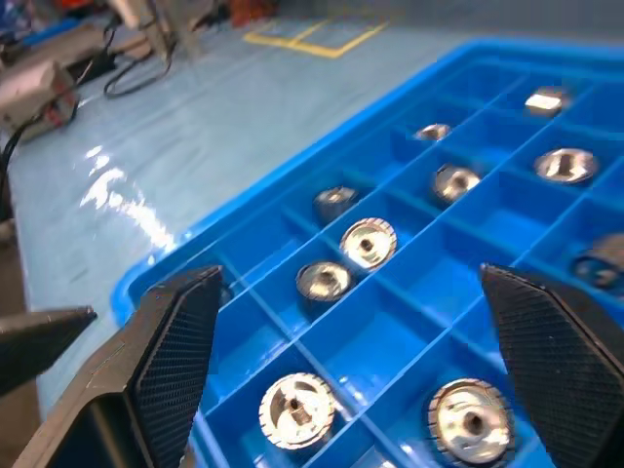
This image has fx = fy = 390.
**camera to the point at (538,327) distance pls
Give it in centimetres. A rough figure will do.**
Depth: 8 centimetres.

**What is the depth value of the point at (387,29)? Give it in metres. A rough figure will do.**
Its depth is about 0.55 metres.

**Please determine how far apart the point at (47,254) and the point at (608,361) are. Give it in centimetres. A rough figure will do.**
My estimate is 49 centimetres.

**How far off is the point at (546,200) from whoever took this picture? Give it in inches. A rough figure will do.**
The depth is 9 inches.

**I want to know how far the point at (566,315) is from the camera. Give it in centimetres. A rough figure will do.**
7 centimetres, roughly.

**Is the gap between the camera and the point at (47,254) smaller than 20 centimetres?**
No.

